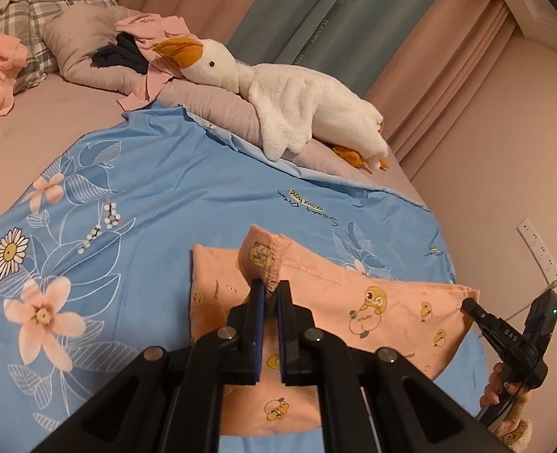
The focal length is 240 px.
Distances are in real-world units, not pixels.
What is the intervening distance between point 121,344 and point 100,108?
505 millimetres

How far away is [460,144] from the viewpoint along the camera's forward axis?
48.46 inches

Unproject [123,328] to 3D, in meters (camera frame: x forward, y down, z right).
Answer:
(0.189, 0.104, -0.158)

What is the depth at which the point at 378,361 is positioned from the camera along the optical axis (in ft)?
0.210

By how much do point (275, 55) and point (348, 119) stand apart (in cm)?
75.5

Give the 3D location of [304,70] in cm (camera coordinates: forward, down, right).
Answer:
(58.2, -45.1, 7.9)

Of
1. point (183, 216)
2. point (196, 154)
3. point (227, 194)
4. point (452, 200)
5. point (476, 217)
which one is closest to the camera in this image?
point (183, 216)

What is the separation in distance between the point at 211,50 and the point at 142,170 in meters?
0.396

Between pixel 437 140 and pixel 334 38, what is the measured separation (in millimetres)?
1016

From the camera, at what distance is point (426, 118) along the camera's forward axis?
1.240 meters

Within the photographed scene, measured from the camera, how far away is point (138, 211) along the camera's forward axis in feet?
0.925

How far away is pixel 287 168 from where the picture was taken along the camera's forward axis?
22.92 inches

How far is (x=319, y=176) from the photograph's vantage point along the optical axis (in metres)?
0.601

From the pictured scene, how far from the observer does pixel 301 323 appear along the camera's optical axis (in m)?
0.087

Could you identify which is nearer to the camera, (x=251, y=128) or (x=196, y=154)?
(x=196, y=154)

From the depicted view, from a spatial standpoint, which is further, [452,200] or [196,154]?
[452,200]

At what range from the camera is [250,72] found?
1.969 feet

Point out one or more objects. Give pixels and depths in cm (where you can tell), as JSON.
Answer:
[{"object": "white plush goose", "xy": [295, 102], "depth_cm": 56.7}, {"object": "blue floral sheet", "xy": [137, 214], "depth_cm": 27.7}, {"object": "wall socket", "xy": [539, 249]}]
